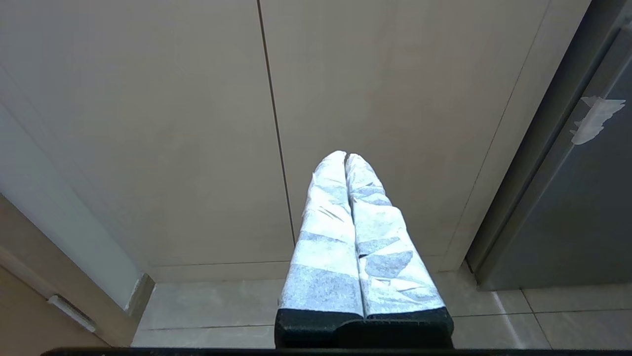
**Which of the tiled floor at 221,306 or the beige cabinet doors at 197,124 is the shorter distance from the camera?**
The beige cabinet doors.

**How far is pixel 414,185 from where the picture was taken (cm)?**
Around 76.1 centimetres.

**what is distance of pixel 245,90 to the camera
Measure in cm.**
Around 57.5 centimetres.

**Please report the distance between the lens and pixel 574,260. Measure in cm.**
Around 85.1 centimetres.

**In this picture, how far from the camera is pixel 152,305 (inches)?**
Around 37.7 inches.

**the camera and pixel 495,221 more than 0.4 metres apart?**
Yes.

